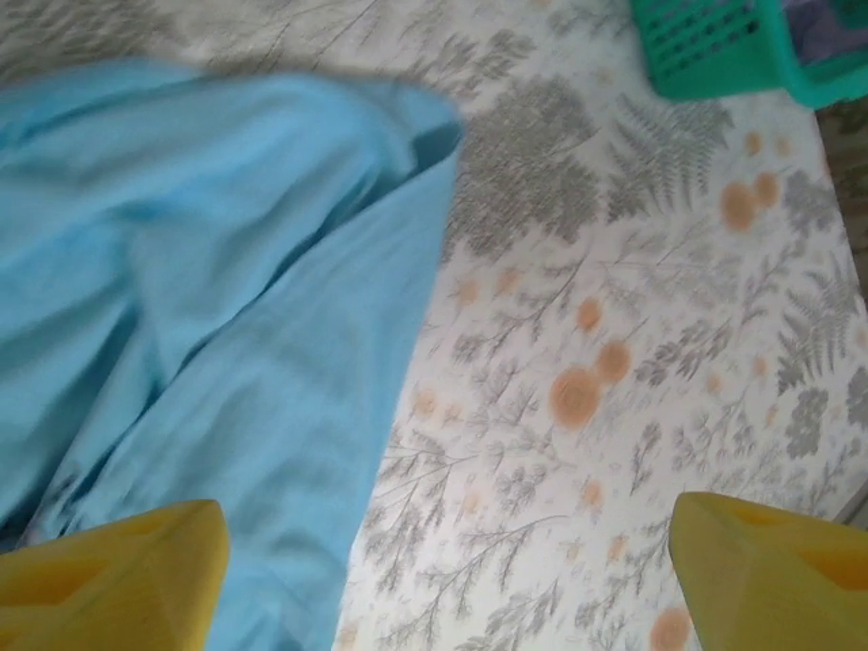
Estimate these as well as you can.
Left of the end effector or right of it, where's the blue cloth at <221, 243>? -> Left
Along the line the hand is pointing, how far ahead of the fingertips does the blue cloth at <221, 243> lie? Answer in inches. -> 6.7 inches
